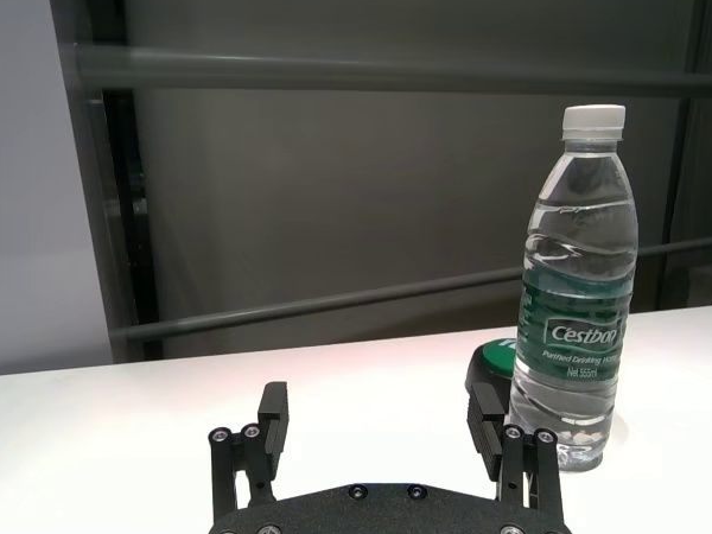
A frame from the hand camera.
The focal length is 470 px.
What's the distance between the bottle located at x=571, y=306 and the surface at x=75, y=414?
Answer: approximately 37.1 centimeters
How far away does the surface at x=673, y=342 sit from the point where this was shot?
Answer: approximately 49.0 centimeters
Need the closer of the surface at x=138, y=45 and the bottle located at x=571, y=306 to the camera.
Answer: the bottle located at x=571, y=306
How far is the surface at x=135, y=517 from where the picture was taken?
Answer: approximately 26.3 centimeters
